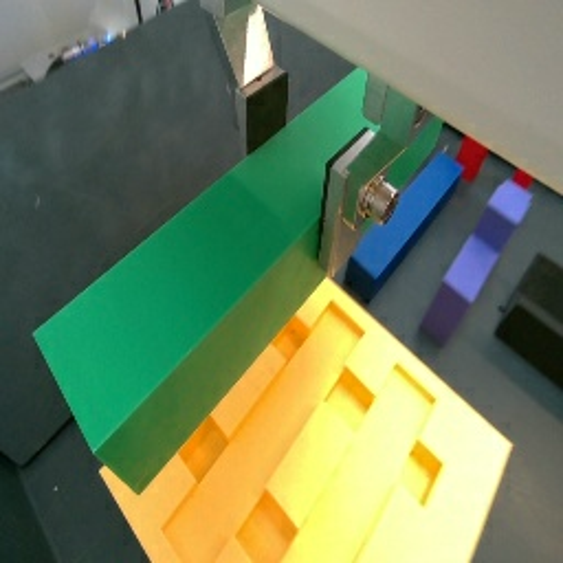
So how far away from us is the spot at pixel [113, 451] in this picture? Give it in mm. Reply in plain English.
91 mm from the camera.
checking depth order, the spot at pixel [45, 269] or the spot at pixel [168, 304] nearer the camera? Reply in plain English.
It's the spot at pixel [168, 304].
Depth to the spot at pixel [284, 489], please. Give it in mm. Reply in plain English.
Somewhere near 257 mm.
I'd like to know the distance between the spot at pixel [199, 458] and the spot at pixel [346, 225]. Give it in mm. Reply in plain English.
228 mm
Please tell me whether the spot at pixel [91, 493] or the spot at pixel [346, 225] is farther from the camera. Reply in plain English.
The spot at pixel [91, 493] lies farther out.
Distance of the spot at pixel [199, 458] from the lens? Give it in mm. Reply in plain English.
Around 290 mm.
